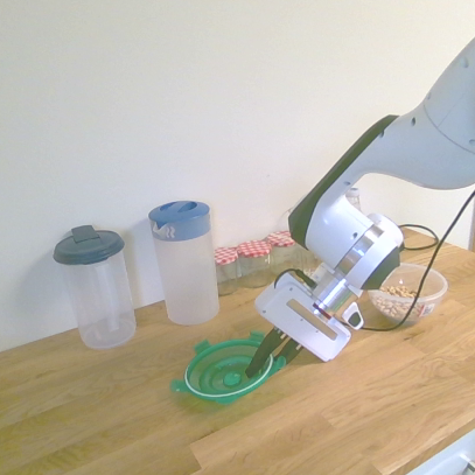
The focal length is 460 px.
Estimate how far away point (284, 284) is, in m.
0.74
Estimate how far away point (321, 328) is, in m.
0.80
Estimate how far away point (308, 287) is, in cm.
77.1
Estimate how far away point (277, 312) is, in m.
0.75
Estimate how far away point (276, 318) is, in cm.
74.9
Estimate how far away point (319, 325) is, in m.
0.80
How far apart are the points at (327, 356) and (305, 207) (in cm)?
29.7
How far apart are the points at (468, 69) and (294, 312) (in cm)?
44.1
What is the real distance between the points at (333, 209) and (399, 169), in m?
0.15
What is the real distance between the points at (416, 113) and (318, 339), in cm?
42.4
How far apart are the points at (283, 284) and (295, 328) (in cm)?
8.6
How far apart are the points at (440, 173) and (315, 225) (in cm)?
21.4
